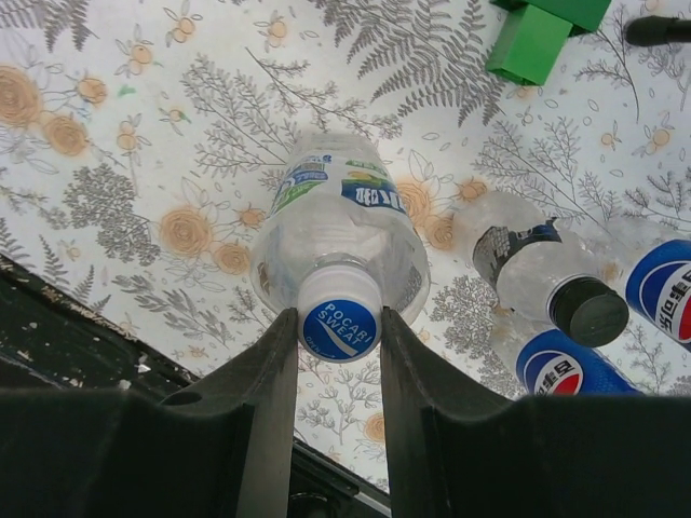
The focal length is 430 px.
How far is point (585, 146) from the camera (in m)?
0.32
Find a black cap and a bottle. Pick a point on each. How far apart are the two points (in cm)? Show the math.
Black cap: pixel (588, 312), depth: about 19.3 cm
Bottle: pixel (339, 254), depth: about 15.6 cm
Gap across the image: about 11.7 cm
Depth gap = 19.3 - 15.6 = 3.7 cm
Straight-line distance = sqrt(gap across the image^2 + depth gap^2) = sqrt(11.7^2 + 3.7^2) = 12.3 cm
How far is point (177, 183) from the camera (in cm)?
31.9
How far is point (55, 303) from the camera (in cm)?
36.4
